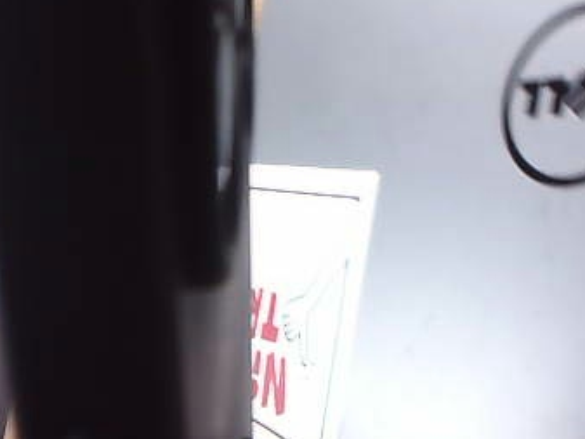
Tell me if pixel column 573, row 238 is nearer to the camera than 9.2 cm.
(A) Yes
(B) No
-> (B)
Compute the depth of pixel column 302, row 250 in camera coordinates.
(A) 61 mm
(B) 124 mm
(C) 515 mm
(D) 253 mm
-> (D)
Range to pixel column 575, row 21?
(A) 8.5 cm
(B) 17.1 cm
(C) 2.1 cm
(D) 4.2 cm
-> (B)
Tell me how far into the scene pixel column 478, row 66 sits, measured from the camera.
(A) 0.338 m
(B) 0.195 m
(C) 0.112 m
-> (B)
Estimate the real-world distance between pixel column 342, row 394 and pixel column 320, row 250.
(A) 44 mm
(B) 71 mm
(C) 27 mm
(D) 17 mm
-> (A)
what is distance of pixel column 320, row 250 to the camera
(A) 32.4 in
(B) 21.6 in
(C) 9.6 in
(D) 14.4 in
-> (C)
